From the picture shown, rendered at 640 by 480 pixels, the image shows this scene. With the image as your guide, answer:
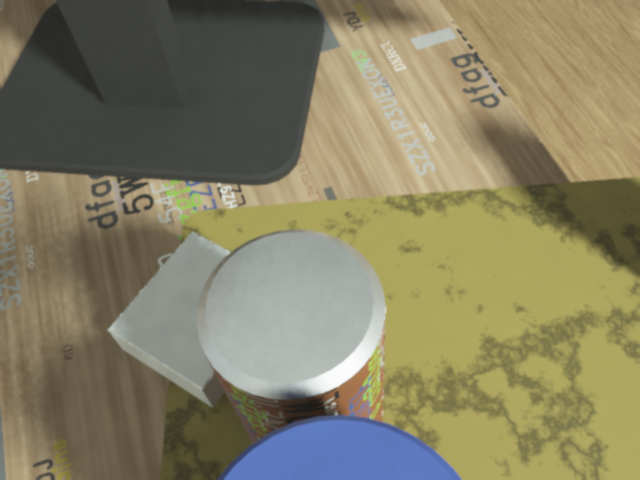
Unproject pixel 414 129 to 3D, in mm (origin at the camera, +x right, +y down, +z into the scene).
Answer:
(61, -72, 428)

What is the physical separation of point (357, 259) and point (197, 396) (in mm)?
145

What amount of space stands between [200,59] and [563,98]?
1.102 metres

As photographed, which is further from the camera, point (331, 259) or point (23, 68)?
point (23, 68)

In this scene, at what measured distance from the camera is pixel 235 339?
0.721 feet

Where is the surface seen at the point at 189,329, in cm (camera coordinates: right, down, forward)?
(-6.5, 4.5, 33.0)

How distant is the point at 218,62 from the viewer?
46.1cm

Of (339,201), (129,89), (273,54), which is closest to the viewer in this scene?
(339,201)

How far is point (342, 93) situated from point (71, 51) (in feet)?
0.662

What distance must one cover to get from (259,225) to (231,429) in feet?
0.403

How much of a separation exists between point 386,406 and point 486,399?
50 mm

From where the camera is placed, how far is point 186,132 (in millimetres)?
427

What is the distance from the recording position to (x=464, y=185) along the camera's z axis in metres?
0.400

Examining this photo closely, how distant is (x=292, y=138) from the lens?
0.417 meters

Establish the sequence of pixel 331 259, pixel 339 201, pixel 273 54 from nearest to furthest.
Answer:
pixel 331 259 → pixel 339 201 → pixel 273 54

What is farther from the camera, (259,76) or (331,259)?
(259,76)

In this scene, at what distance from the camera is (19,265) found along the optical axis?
0.391 metres

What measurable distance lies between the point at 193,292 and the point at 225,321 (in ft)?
0.403

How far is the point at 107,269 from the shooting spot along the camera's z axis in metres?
0.385

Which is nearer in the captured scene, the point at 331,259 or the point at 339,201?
the point at 331,259

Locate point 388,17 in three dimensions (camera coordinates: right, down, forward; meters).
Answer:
(0.051, -0.166, 0.490)

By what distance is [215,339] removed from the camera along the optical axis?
0.723 feet

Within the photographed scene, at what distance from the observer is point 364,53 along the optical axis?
1.543ft
